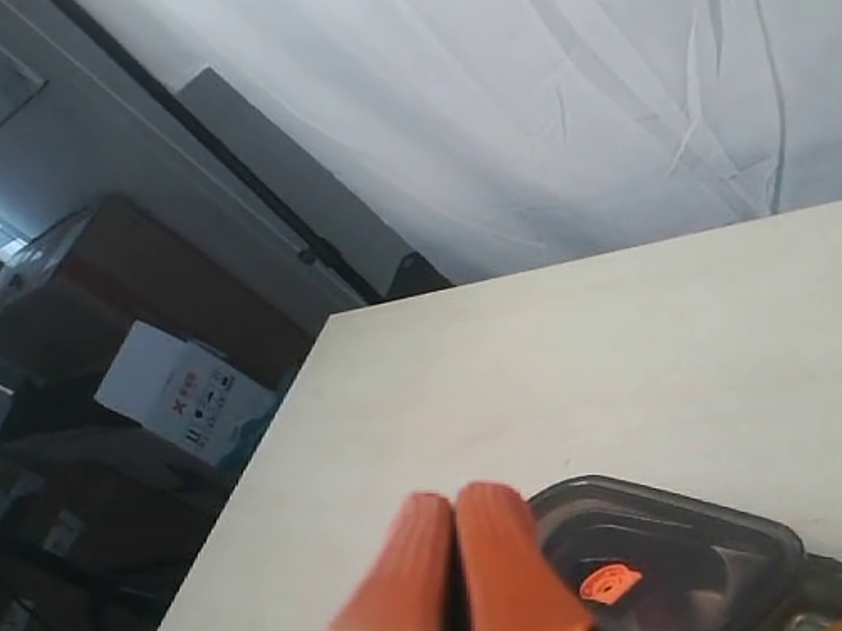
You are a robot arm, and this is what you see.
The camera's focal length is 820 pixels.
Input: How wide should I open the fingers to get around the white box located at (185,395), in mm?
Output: 206 mm
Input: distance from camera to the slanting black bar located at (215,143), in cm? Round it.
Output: 105 cm
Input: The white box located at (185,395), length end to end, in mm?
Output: 310 mm
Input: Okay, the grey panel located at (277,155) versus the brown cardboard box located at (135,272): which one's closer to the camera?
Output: the grey panel
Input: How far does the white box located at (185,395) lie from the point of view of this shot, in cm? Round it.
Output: 171 cm
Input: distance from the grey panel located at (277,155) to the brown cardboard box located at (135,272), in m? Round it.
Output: 0.97 m
